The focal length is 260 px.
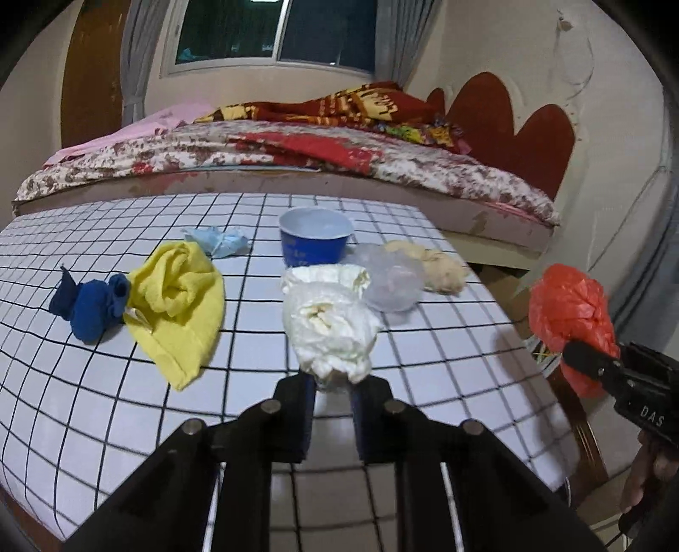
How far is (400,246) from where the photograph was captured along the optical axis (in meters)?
0.298

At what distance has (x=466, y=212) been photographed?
2.026ft

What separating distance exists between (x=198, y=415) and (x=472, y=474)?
0.168 m

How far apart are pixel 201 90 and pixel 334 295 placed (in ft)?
6.881

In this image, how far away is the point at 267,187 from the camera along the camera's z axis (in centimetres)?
50.1

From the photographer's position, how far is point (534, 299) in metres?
0.157

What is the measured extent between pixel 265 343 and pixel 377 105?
1380 millimetres

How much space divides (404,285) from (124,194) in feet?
2.034

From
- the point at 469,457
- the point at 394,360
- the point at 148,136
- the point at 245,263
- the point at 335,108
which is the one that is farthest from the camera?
the point at 335,108

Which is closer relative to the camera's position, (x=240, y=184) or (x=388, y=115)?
(x=240, y=184)

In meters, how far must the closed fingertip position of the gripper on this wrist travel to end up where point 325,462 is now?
0.074

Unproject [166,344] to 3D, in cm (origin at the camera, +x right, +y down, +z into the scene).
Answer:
(-13.7, 4.5, 18.1)

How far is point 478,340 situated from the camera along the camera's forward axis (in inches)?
9.28

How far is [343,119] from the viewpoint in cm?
117.6

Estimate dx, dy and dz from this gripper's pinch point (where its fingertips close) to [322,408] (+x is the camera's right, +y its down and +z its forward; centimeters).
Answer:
(-0.6, 4.8, 3.8)

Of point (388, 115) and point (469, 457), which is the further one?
point (388, 115)

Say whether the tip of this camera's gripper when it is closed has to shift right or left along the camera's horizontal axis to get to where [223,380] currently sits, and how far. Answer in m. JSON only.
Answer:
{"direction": "left", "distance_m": 0.080}

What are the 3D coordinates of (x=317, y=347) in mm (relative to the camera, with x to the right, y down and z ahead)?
(-5, 21, 93)

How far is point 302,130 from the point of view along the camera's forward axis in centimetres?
72.4

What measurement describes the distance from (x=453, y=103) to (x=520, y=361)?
1710mm

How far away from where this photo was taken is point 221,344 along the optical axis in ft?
0.647

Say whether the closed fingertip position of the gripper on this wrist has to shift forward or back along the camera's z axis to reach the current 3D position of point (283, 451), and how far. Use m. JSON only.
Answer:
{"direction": "back", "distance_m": 0.072}

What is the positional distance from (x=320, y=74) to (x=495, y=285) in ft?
5.894

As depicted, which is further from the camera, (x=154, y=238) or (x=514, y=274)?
(x=514, y=274)

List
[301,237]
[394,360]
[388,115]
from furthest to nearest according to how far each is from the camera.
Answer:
[388,115]
[301,237]
[394,360]

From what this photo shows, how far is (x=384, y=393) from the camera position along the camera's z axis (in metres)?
0.081

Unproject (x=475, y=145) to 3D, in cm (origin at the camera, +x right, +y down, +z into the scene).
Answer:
(78.2, -78.7, 110.1)
